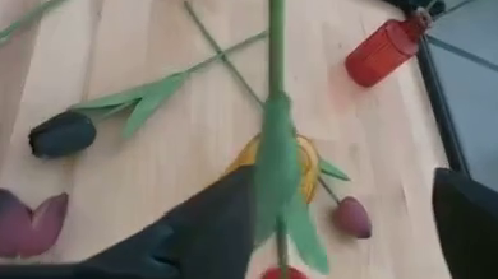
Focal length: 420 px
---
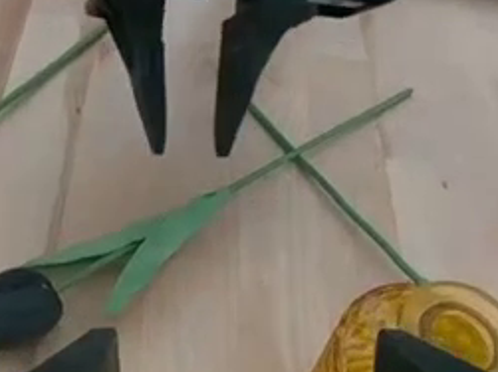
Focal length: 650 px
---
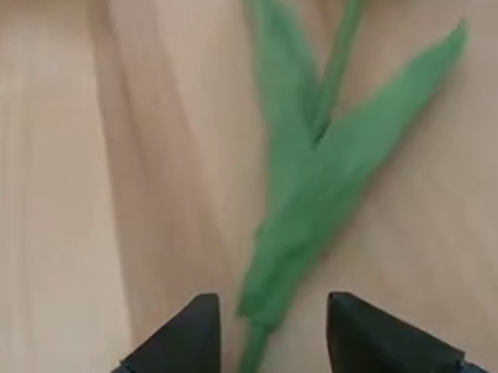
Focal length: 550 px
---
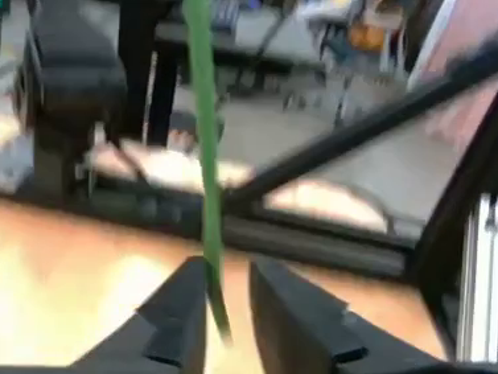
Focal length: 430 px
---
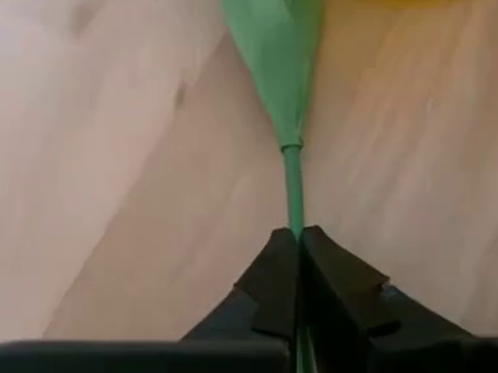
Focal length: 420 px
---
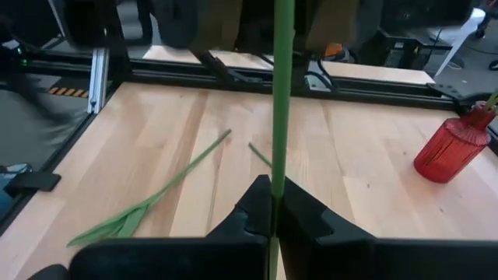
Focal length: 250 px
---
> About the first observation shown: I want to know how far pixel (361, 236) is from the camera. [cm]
43.3 centimeters.
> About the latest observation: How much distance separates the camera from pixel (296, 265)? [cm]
7.2 centimeters.
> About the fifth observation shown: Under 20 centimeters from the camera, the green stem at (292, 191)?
Yes.
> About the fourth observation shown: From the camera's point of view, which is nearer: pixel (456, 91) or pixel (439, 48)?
Pixel (456, 91).
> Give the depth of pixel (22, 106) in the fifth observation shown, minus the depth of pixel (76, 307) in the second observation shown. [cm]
-16.2 centimeters.
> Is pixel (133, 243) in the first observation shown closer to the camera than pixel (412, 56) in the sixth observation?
Yes.
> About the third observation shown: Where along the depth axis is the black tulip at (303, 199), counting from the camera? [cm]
13.2 centimeters.
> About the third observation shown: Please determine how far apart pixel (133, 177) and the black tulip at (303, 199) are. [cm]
4.6 centimeters.
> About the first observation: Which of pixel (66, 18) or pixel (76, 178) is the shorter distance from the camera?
Pixel (76, 178).
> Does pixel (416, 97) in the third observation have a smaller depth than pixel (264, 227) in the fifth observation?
No.
